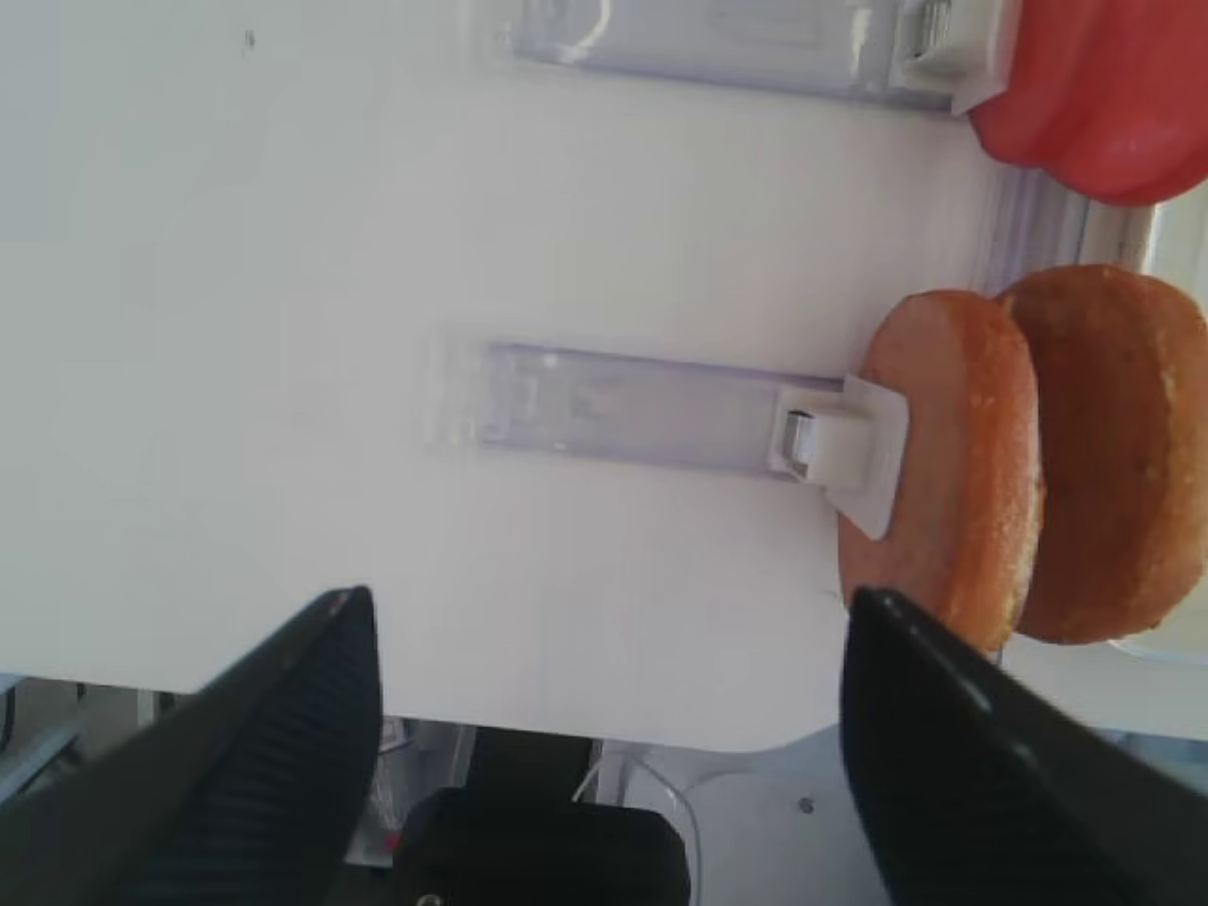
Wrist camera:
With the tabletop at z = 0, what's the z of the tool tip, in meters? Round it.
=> 0.17 metres.
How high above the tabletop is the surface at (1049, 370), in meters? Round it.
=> 0.06 metres.
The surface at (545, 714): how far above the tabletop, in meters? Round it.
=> 0.00 metres.
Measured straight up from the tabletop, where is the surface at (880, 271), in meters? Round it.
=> 0.00 metres.
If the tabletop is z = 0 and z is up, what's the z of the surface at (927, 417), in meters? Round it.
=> 0.07 metres.
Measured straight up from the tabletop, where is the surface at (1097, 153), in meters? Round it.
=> 0.05 metres.
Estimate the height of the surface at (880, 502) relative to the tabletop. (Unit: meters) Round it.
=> 0.06 metres.
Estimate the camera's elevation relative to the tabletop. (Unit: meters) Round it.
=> 0.29 metres.
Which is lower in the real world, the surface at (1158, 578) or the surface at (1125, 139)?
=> The surface at (1125, 139).
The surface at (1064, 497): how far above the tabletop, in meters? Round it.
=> 0.07 metres.
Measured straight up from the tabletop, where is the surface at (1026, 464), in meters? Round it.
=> 0.10 metres.
